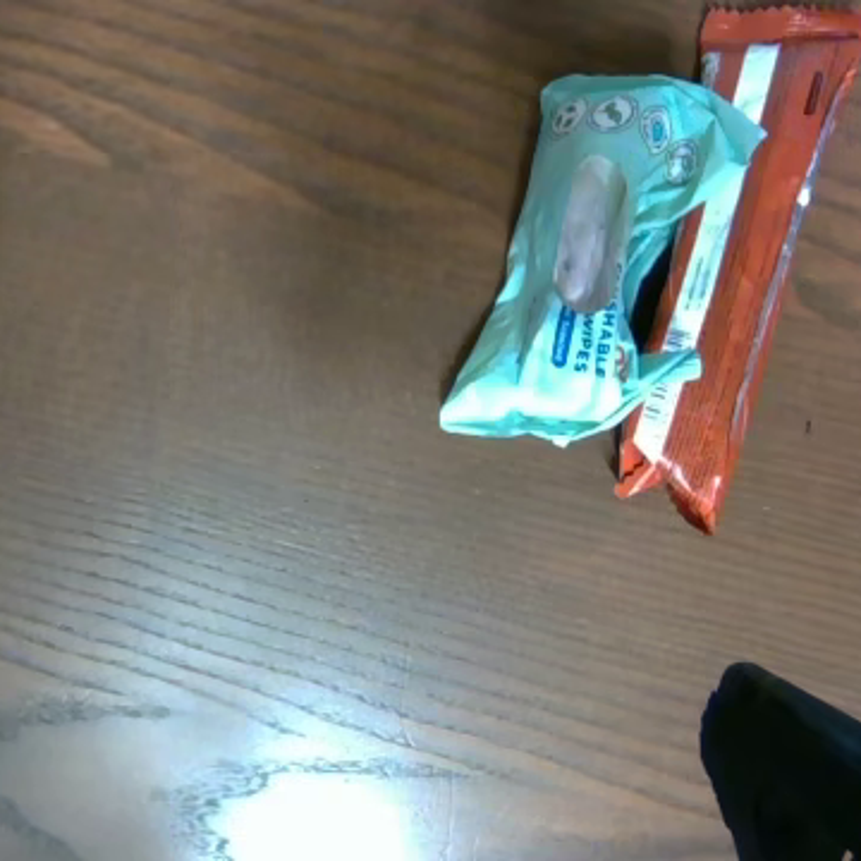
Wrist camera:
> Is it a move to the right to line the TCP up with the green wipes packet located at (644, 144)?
Yes
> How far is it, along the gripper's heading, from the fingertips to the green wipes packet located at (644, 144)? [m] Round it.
0.17 metres.
